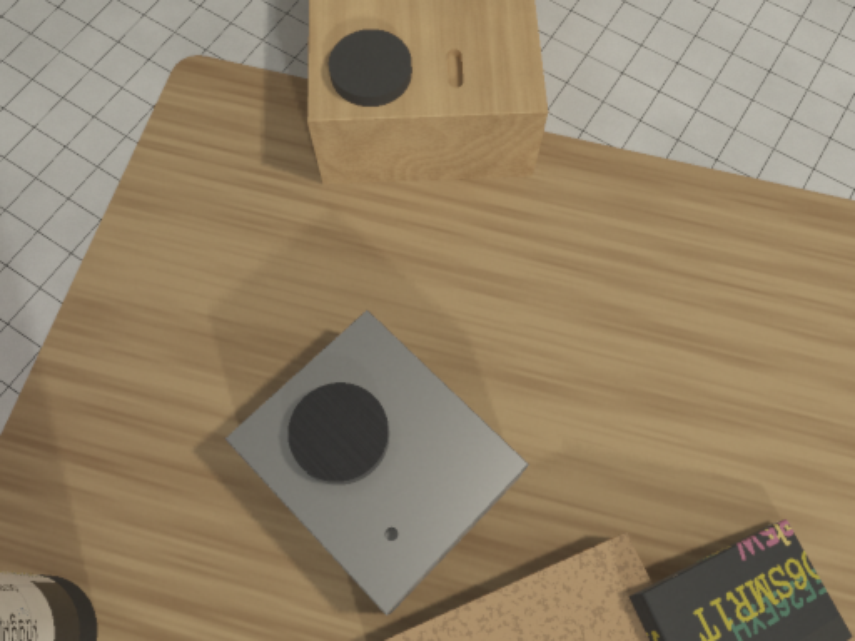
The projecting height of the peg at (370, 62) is 0.6 centimeters.
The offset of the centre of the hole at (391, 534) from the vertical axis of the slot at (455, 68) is 17.6 centimeters.
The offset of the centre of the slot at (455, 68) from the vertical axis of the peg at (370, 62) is 3.3 centimeters.
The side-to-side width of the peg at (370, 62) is 3.2 centimeters.
